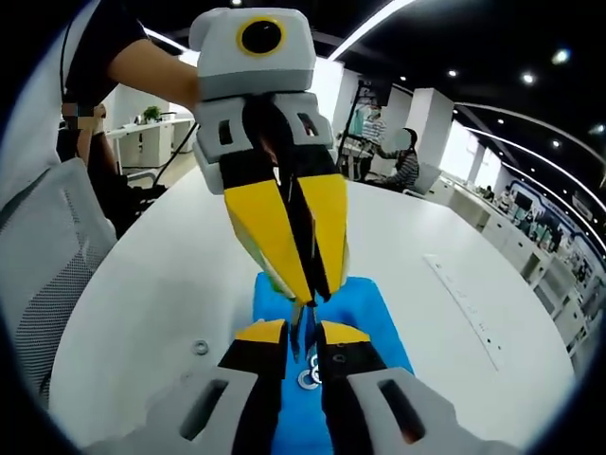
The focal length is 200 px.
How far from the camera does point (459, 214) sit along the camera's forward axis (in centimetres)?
233.9

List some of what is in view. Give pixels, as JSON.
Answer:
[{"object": "tweezers", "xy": [295, 334]}]

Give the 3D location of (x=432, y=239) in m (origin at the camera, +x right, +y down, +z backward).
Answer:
(0.346, 0.021, -0.462)

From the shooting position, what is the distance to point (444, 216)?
0.698 metres

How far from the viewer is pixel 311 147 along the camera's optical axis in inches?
3.61

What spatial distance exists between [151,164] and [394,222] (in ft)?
11.396

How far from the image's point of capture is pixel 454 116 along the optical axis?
3321 millimetres

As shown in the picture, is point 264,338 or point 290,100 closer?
point 264,338

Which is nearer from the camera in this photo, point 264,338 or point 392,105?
point 264,338

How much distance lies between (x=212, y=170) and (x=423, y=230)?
56.7 cm

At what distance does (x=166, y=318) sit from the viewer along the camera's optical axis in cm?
15.7

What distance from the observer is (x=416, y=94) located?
311.1 centimetres

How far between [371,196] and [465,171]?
224.47 inches

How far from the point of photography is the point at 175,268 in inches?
8.47

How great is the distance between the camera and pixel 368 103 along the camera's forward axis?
1520 millimetres

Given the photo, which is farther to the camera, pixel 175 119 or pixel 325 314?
pixel 175 119

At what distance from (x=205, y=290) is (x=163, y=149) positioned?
343.1 centimetres

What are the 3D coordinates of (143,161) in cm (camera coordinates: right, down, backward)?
(-263.8, -114.9, -234.4)
